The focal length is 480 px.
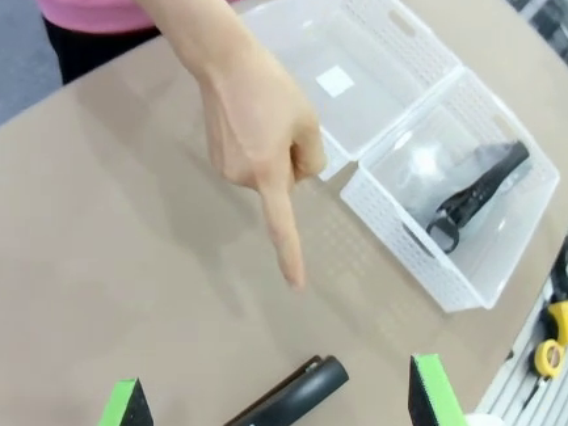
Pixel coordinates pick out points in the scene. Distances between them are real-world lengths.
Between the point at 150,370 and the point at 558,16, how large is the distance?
117.37 inches

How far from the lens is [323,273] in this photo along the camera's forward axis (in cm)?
50.4

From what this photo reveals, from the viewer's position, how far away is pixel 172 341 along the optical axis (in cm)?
42.1

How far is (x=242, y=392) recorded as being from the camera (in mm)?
423

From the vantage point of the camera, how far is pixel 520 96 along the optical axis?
2.606 feet

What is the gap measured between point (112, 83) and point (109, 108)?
0.04 m

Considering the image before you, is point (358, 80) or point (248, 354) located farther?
point (358, 80)

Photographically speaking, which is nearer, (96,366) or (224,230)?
(96,366)

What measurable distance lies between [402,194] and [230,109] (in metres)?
0.31

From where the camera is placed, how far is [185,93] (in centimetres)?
53.9

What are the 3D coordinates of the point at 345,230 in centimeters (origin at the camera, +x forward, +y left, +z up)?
(53.7, -7.0, -1.9)

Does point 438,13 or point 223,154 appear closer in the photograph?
point 223,154

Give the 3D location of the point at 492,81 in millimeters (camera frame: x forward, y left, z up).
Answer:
(775, -374, 236)

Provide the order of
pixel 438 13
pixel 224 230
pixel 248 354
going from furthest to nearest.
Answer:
pixel 438 13, pixel 224 230, pixel 248 354

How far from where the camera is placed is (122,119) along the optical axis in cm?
49.6

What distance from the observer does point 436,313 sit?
0.54 m

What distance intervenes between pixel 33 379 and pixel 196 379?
15.0cm

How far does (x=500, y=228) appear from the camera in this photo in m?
0.63

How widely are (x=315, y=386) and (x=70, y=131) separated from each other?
0.36m

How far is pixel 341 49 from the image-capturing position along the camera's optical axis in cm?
66.2

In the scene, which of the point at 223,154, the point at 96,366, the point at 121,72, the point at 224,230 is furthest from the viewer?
the point at 121,72

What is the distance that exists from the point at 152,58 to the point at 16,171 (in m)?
0.22

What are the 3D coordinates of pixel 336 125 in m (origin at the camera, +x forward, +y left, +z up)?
(0.597, -0.067, 0.112)
